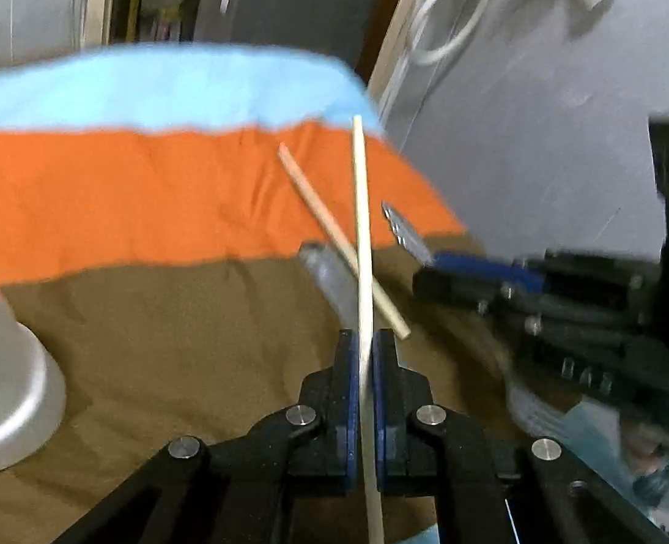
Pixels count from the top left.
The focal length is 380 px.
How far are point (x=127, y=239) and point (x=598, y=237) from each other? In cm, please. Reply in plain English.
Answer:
73.3 cm
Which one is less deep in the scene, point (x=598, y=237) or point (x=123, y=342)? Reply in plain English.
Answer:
That's point (x=123, y=342).
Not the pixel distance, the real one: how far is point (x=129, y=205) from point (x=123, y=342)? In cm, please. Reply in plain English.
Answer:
They're about 9.9 cm apart.
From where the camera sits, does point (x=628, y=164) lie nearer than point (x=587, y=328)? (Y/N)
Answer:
N
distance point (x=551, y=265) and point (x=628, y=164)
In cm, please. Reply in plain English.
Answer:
My estimate is 54.5 cm.
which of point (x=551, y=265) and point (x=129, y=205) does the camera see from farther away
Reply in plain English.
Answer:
point (x=129, y=205)
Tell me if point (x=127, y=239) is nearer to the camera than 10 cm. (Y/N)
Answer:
N
